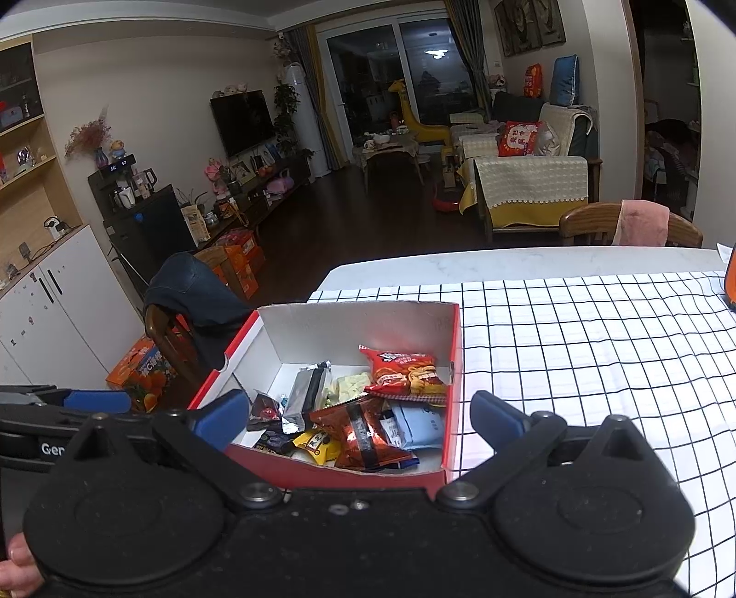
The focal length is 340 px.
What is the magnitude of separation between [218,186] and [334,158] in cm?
213.1

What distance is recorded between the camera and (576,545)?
0.04m

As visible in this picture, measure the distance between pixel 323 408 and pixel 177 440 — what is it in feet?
1.01

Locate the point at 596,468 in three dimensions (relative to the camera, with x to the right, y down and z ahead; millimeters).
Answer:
(50, 33, 54)

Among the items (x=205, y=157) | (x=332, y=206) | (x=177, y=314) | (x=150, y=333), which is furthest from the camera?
(x=332, y=206)

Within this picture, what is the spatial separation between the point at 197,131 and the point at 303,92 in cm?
199.1

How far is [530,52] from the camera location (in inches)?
86.14

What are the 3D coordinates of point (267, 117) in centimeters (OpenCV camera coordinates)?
(-116.8, -244.0, 366.9)

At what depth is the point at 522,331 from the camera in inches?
18.22

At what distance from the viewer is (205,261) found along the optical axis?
3.250 ft

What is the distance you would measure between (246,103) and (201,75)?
0.79 m

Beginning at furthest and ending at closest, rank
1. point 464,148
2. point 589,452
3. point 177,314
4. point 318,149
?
point 318,149
point 464,148
point 177,314
point 589,452

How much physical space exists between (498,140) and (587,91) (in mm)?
887

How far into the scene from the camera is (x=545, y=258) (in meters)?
0.59

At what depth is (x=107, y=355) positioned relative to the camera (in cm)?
150.1

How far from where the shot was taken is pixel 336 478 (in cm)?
27.1

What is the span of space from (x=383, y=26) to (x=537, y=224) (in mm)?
3795

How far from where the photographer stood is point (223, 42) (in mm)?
2697

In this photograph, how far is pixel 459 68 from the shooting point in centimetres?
362.4

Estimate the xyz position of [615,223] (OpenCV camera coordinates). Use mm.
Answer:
(656, -231, 682)

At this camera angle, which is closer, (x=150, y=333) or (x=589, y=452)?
(x=589, y=452)

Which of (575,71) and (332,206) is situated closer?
(575,71)

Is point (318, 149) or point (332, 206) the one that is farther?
point (318, 149)
